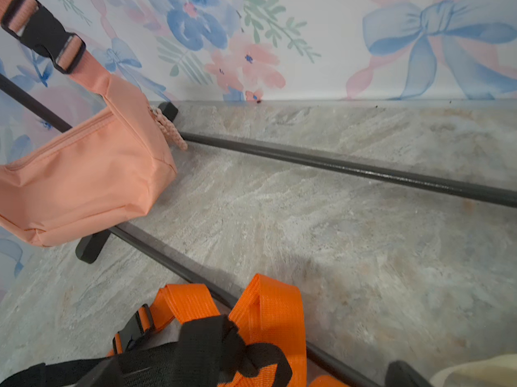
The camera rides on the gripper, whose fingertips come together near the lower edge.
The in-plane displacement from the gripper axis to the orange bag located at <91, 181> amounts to 24.4 cm to the left and 4.7 cm down.
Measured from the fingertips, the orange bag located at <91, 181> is 40.5 cm away.
